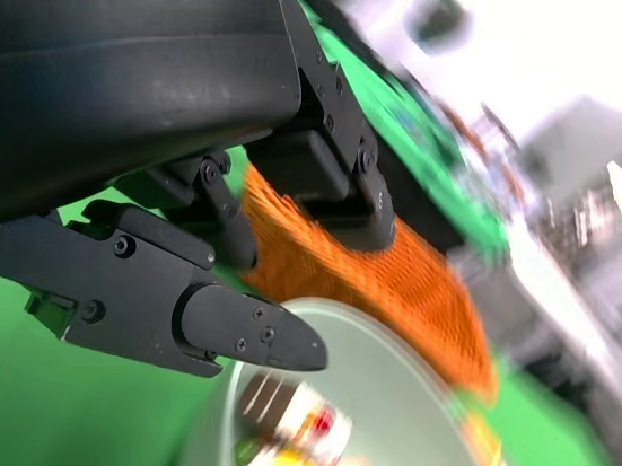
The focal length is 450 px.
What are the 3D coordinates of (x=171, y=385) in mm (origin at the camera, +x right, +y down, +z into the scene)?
(-86, 93, 267)

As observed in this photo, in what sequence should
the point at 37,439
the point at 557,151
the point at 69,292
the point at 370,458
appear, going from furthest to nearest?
the point at 557,151
the point at 370,458
the point at 37,439
the point at 69,292

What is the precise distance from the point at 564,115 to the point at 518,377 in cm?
112.6

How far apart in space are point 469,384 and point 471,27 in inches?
72.44

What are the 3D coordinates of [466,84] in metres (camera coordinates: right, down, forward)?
(0.696, -0.666, 1.972)

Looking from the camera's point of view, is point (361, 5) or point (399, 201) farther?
point (361, 5)

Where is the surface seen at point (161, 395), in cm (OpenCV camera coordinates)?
(-8.8, 9.6, 25.8)

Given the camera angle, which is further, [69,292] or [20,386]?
[20,386]

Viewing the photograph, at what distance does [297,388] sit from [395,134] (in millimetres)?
789

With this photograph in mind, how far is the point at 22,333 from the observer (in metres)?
0.22

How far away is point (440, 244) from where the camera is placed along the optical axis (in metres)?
1.06

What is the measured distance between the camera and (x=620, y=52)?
1831 millimetres

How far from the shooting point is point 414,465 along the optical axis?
309mm

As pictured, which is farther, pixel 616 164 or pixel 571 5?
pixel 571 5

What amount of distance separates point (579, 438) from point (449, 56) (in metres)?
1.62

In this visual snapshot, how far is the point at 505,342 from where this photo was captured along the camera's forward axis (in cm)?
129.7

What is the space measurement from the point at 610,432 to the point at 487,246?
1.16 metres

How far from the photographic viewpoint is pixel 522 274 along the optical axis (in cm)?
118.4

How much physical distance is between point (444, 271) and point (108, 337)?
18.85 inches

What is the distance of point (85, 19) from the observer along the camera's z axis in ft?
0.18

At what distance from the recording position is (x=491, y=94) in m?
1.98

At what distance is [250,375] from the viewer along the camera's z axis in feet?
0.82

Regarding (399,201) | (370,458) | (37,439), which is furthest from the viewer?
(399,201)
